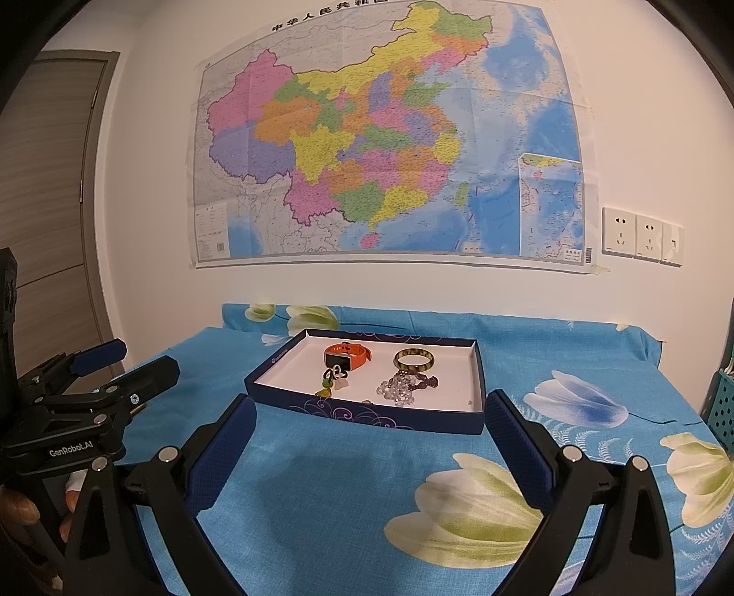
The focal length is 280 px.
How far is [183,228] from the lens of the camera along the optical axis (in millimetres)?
643

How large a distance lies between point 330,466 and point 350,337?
259mm

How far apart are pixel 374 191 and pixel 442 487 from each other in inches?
18.30

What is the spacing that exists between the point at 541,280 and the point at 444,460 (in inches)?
14.66

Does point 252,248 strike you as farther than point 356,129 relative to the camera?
Yes

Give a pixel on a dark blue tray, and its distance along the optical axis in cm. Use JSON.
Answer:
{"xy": [367, 415], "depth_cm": 29.3}

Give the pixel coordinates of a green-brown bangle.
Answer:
[414,359]

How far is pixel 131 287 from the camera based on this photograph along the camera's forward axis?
826mm

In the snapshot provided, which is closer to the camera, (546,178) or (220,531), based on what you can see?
(220,531)

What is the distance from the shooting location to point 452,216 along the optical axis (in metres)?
0.452

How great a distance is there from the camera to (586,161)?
0.335 meters

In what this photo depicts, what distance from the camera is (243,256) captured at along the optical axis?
23.88 inches

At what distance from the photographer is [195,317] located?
0.724 meters

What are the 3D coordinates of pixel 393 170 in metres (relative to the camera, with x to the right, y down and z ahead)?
(0.045, -0.262, 0.453)

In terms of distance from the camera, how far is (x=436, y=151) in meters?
0.418

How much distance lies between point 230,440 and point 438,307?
1.542 feet

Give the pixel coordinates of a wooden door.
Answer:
[46,206]

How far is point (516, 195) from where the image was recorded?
406 mm

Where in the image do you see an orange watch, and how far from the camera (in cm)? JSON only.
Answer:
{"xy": [347, 356], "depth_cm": 40.2}

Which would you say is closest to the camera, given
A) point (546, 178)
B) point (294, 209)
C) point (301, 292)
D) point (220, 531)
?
point (220, 531)

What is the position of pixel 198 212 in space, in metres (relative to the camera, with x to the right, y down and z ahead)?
(-0.449, -0.276, 0.610)
